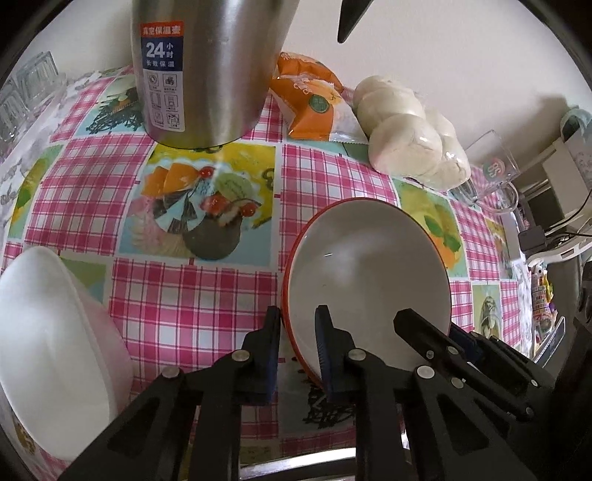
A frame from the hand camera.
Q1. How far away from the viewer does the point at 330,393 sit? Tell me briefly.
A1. 6.4 cm, roughly.

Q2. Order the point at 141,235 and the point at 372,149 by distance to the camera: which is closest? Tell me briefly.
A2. Looks like the point at 141,235.

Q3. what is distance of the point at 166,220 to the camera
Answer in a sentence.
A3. It's 14.5 cm away.

